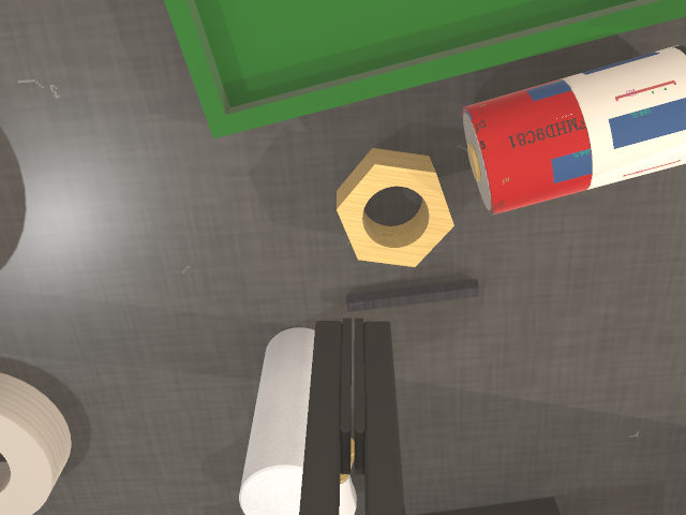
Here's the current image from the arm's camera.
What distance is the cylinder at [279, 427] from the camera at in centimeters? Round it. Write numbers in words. nineteen centimetres
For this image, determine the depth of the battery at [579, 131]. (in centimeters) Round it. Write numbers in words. seventeen centimetres
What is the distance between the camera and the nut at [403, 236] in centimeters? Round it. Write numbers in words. twenty-one centimetres
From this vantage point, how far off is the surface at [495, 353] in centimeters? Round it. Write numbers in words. twenty-four centimetres
